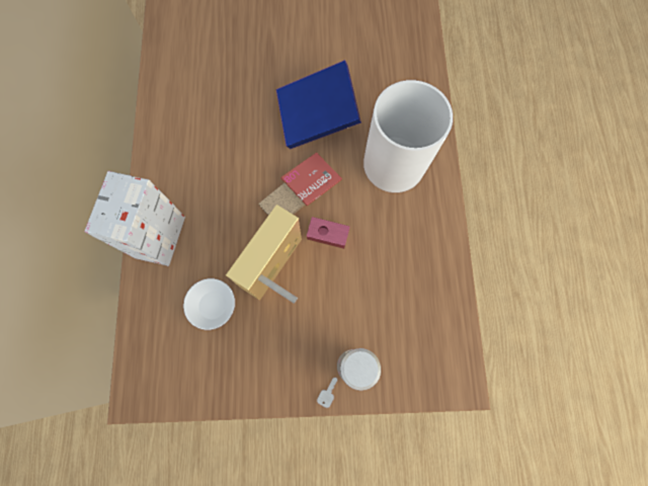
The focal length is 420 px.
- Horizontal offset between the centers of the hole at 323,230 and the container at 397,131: 18.8 centimetres
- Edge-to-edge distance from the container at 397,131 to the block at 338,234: 9.7 centimetres
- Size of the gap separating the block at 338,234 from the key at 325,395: 21.4 centimetres
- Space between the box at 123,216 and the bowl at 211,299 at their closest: 6.5 centimetres
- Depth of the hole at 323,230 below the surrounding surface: 1.2 centimetres
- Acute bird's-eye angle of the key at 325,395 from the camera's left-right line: 62 degrees
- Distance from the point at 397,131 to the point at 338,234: 22.3 centimetres
